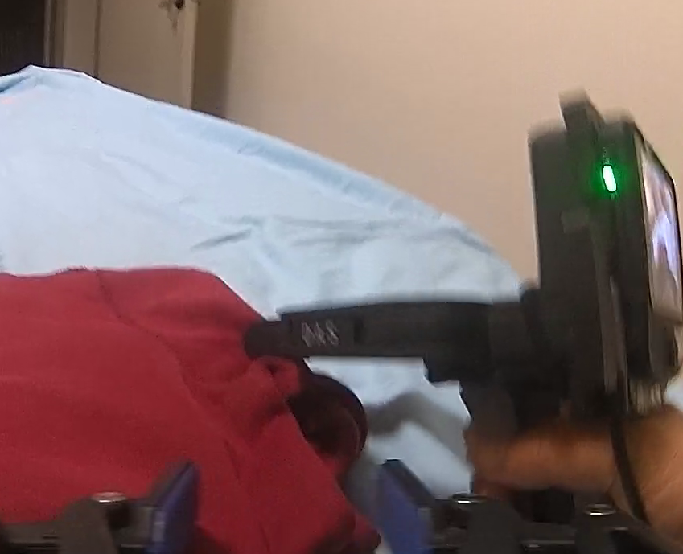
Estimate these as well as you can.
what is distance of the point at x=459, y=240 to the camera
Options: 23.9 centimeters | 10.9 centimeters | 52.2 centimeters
52.2 centimeters
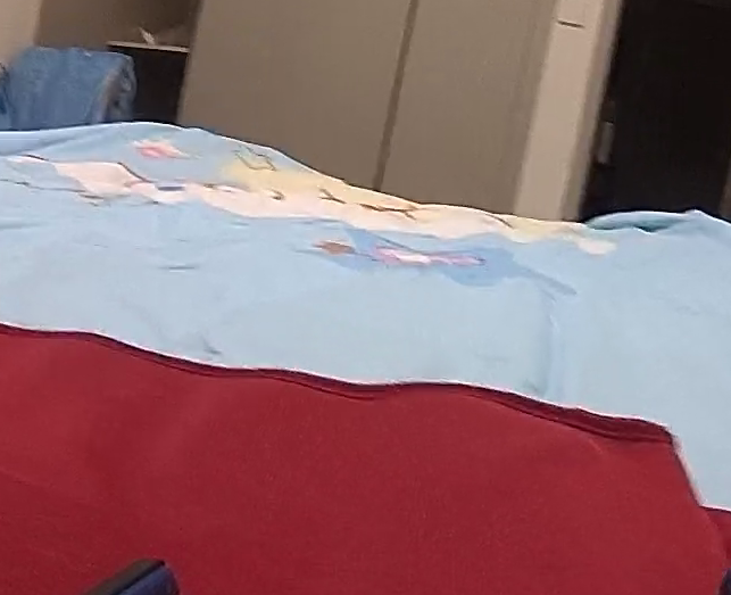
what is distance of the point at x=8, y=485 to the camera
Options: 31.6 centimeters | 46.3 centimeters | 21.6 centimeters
21.6 centimeters
